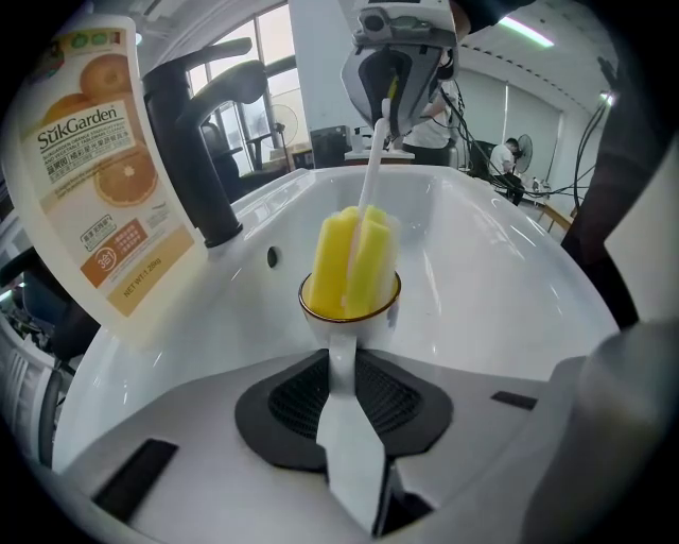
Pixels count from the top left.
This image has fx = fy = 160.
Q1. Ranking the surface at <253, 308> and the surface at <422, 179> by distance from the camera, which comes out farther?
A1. The surface at <422, 179>.

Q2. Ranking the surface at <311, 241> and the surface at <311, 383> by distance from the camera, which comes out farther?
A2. The surface at <311, 241>.

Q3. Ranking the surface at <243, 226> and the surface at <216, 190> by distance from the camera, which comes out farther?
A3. The surface at <243, 226>.

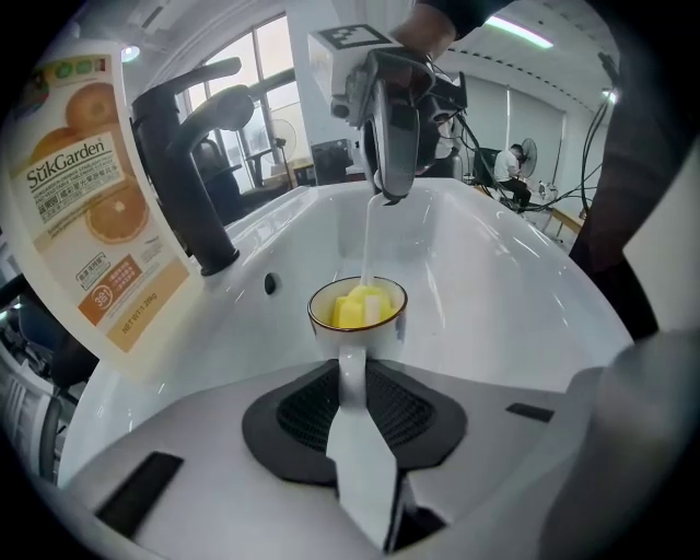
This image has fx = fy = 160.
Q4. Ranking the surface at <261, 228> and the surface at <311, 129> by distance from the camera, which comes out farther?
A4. The surface at <311, 129>.

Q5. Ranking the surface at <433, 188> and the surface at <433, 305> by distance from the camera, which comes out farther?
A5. The surface at <433, 188>.

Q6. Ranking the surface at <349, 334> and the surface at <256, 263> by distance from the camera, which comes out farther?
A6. The surface at <256, 263>.

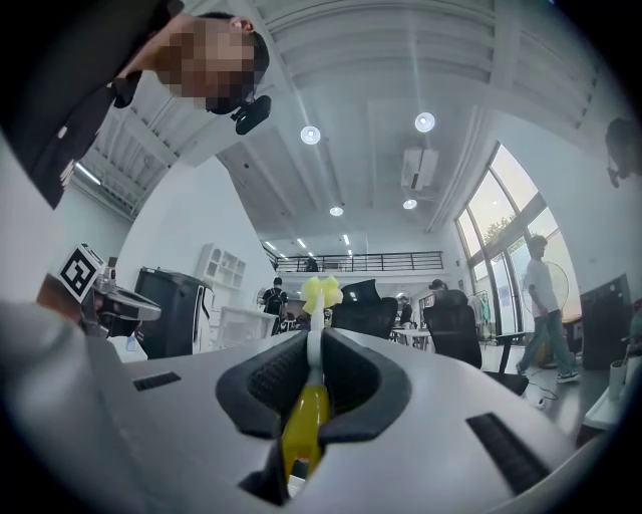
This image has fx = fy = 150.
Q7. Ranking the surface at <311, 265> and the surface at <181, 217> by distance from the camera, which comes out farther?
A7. The surface at <311, 265>.

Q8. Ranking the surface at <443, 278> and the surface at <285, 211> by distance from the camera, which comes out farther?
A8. The surface at <285, 211>.

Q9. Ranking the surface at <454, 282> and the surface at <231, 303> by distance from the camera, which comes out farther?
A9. The surface at <454, 282>.

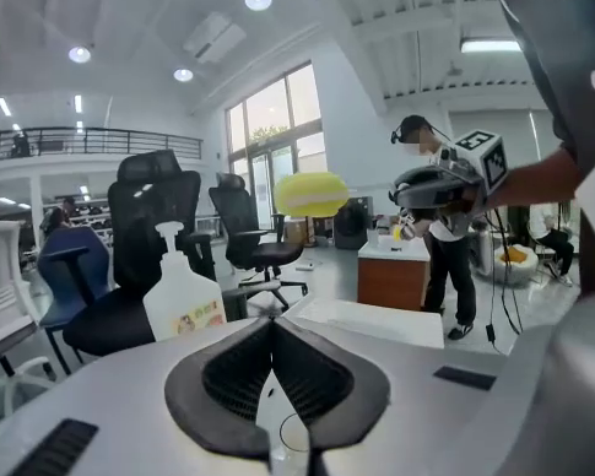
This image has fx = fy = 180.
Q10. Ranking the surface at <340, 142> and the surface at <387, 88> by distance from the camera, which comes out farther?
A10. The surface at <340, 142>.

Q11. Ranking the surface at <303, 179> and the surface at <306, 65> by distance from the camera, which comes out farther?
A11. The surface at <306, 65>.

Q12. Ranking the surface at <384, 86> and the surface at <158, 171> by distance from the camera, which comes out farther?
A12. The surface at <384, 86>.

